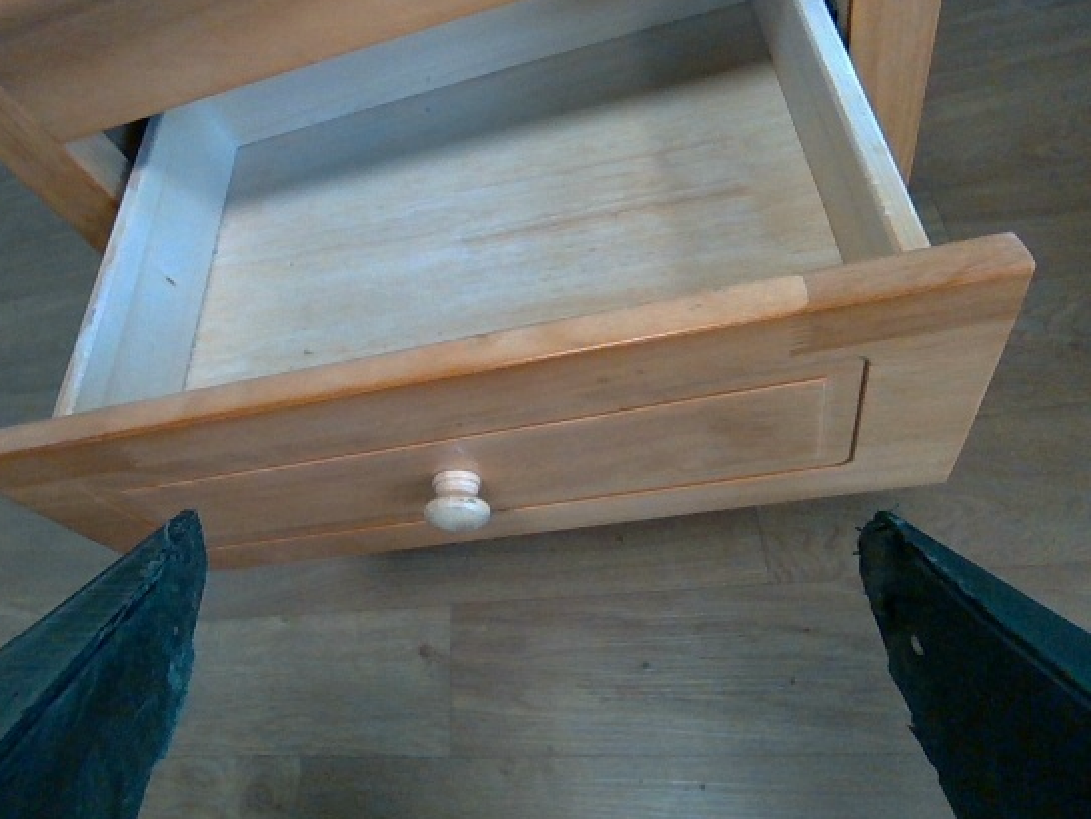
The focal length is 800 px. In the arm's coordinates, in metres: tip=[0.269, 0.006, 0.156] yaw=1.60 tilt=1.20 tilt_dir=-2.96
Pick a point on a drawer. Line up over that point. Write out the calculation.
Drawer: pixel (469, 223)
Spot straight below the gripper: below the picture
Gap right in the picture ≈ -0.073 m
Gap up in the picture ≈ 0.275 m
Picture right, in the arm's axes = (cos(yaw), sin(yaw)) = (cos(1.60), sin(1.60)) = (-0.029, 1.000)
Picture up, in the arm's axes = (-sin(yaw), cos(yaw)) = (-1.000, -0.029)
Move = gap right * picture right + gap up * picture up = -0.073 * (-0.029, 1.000) + 0.275 * (-1.000, -0.029) = (-0.273, -0.081) m
New position = tip + move = (0.269, 0.006) + (-0.273, -0.081) = (-0.004, -0.075) m
Length of the move = sqrt((-0.273)^2 + (-0.081)^2) = 0.285 m
Lined up already (within 0.02 m)? 0.285 >= 0.02, so no
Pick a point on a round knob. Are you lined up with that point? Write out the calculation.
Round knob: pixel (457, 499)
Spot straight below the gripper: below the picture
Gap right in the picture ≈ -0.066 m
Gap up in the picture ≈ 0.092 m
Picture right, in the arm's axes = (cos(yaw), sin(yaw)) = (cos(1.60), sin(1.60)) = (-0.029, 1.000)
Picture up, in the arm's axes = (-sin(yaw), cos(yaw)) = (-1.000, -0.029)
Move = gap right * picture right + gap up * picture up = -0.066 * (-0.029, 1.000) + 0.092 * (-1.000, -0.029) = (-0.090, -0.069) m
New position = tip + move = (0.269, 0.006) + (-0.090, -0.069) = (0.179, -0.063) m
Length of the move = sqrt((-0.090)^2 + (-0.069)^2) = 0.113 m
Lined up (within 0.02 m)? 0.113 >= 0.02, so no
